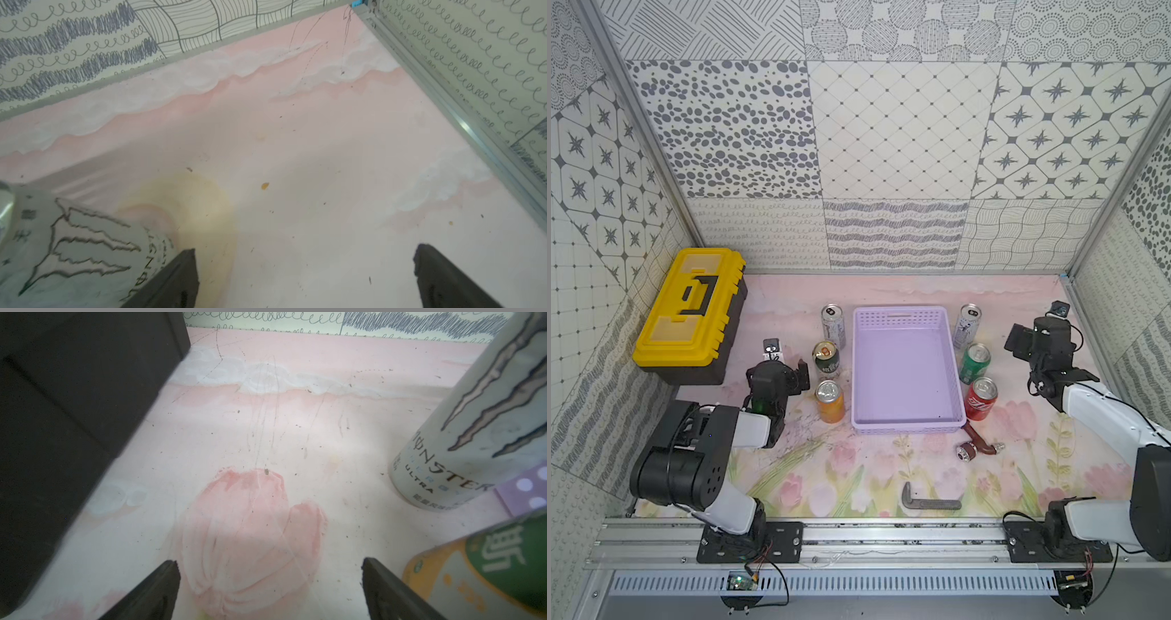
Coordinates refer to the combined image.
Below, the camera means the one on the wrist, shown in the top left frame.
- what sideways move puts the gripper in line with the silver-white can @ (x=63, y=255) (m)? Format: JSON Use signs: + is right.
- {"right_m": -0.131}
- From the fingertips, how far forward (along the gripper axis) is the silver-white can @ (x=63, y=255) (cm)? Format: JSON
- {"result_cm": 2.0}
